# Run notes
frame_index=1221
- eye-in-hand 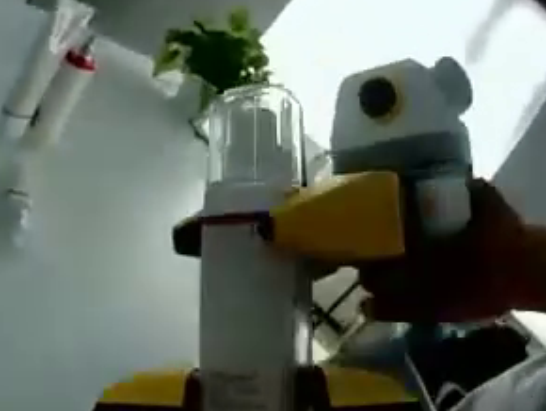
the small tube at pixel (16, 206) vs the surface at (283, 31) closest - the small tube at pixel (16, 206)
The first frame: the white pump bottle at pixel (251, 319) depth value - 97 mm
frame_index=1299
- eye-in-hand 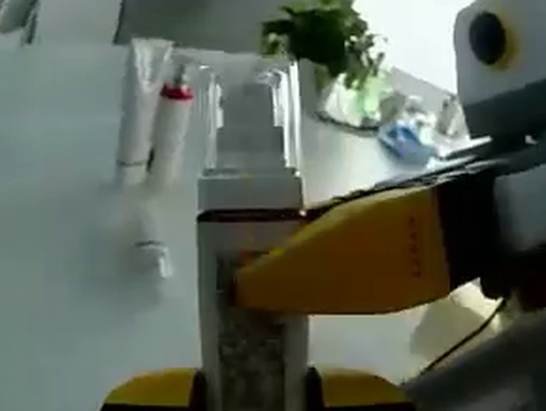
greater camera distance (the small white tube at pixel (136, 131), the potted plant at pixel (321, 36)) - the potted plant
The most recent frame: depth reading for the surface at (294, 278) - 88 mm
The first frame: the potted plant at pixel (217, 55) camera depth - 1107 mm
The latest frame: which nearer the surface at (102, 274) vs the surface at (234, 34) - the surface at (102, 274)
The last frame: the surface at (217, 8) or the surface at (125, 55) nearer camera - the surface at (125, 55)
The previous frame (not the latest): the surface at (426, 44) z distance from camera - 2336 mm
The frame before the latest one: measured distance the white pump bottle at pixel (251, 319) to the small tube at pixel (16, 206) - 290 mm
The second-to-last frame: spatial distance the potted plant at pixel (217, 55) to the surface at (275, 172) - 1099 mm
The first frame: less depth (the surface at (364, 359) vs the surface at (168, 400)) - the surface at (168, 400)
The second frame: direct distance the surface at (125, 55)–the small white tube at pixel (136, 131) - 801 mm
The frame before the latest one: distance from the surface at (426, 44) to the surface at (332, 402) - 2693 mm
